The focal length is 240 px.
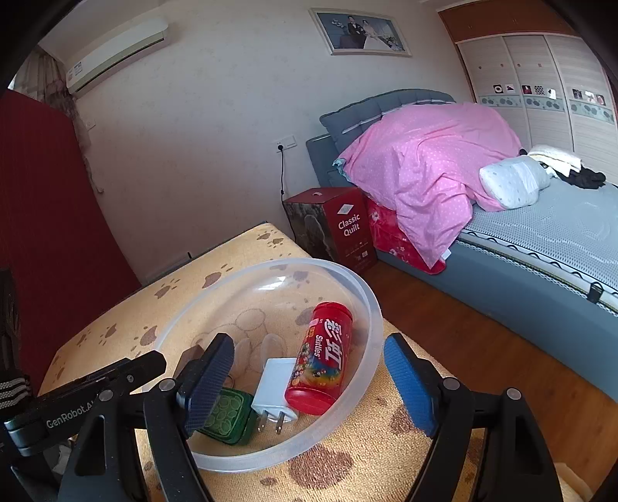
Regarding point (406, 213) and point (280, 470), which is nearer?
point (280, 470)

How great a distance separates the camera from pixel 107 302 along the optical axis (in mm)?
872

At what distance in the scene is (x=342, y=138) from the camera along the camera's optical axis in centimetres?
142.8

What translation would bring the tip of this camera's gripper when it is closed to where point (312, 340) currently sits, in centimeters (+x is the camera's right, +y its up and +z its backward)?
(0.0, -1.0, -3.0)

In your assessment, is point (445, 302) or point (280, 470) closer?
point (280, 470)

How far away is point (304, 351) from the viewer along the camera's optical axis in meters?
0.15

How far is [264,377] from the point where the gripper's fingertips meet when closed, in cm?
5.8

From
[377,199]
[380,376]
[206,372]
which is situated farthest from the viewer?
[377,199]

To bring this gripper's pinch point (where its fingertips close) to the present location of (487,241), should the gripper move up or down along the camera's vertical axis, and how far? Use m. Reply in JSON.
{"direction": "up", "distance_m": 0.157}

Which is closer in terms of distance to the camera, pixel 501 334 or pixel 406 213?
pixel 501 334

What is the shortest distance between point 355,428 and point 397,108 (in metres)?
2.09

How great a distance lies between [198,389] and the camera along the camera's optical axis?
7.1 cm

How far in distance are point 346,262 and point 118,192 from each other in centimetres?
158.6

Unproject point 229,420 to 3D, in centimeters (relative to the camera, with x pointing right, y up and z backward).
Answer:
(-5.5, -10.0, -13.2)

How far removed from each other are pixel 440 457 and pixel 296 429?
0.12 m

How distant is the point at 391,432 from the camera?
11.7 cm

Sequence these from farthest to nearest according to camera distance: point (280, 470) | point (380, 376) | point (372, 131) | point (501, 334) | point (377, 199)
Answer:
1. point (372, 131)
2. point (377, 199)
3. point (501, 334)
4. point (380, 376)
5. point (280, 470)

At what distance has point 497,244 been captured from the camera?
2.291ft

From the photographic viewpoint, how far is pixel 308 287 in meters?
0.27

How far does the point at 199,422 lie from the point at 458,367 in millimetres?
958

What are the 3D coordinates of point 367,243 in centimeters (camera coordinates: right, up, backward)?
(34.8, 17.7, -140.7)

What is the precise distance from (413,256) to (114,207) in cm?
188.3

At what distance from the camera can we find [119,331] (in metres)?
0.32

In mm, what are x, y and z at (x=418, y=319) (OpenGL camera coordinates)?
(499, -216, -1009)

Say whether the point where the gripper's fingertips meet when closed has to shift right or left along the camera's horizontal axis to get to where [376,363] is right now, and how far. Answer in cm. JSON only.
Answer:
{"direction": "right", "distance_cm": 3.8}

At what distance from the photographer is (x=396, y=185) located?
40.98 inches

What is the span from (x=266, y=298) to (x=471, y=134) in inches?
51.88
